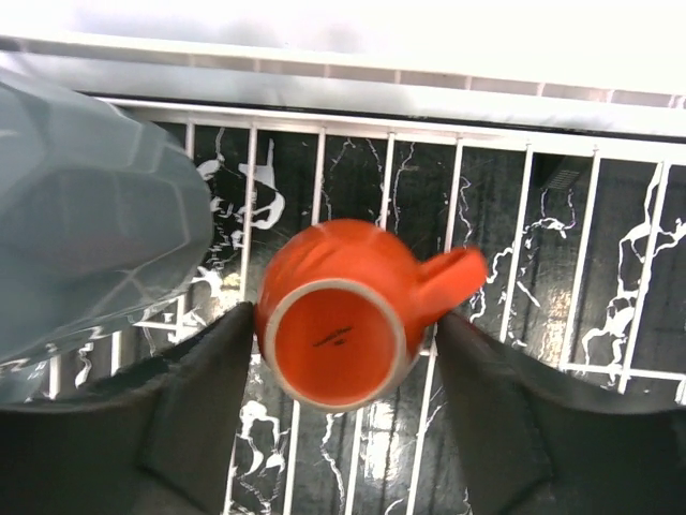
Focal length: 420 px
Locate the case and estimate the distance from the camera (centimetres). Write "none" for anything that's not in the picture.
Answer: none
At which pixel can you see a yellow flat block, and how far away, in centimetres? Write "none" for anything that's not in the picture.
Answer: none
